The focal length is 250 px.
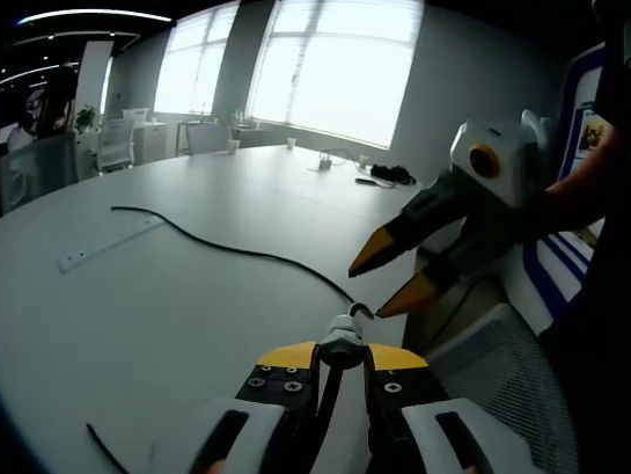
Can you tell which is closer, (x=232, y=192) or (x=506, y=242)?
(x=506, y=242)

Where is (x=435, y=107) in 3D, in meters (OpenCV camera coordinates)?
(1.136, -1.266, 1.924)

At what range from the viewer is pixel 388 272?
0.524m

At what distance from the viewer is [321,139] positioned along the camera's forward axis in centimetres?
254.9

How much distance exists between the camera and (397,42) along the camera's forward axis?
1.864 meters

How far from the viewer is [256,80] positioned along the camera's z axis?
104.63 inches

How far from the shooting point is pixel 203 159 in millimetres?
1141

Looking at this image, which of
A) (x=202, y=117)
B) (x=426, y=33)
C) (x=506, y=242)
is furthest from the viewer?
(x=202, y=117)

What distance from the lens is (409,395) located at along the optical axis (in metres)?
0.064

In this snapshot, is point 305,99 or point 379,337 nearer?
point 379,337

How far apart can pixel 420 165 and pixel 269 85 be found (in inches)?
82.15

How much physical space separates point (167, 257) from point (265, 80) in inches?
119.05

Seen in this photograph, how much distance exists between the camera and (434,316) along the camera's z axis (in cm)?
156.0

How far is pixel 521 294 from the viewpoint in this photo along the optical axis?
4.909 feet

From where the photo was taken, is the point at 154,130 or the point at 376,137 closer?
the point at 376,137

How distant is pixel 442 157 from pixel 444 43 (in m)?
1.246

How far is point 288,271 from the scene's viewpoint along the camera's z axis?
46.7cm

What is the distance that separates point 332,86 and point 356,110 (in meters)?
0.402

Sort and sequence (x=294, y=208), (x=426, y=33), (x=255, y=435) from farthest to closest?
1. (x=426, y=33)
2. (x=294, y=208)
3. (x=255, y=435)

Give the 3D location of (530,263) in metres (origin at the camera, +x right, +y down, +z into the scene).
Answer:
(1.779, 0.234, 1.449)

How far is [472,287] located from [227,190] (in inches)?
87.36

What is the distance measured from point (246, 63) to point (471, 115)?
9.256ft

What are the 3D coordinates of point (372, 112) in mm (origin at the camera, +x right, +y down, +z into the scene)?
(568, -1298, 2281)
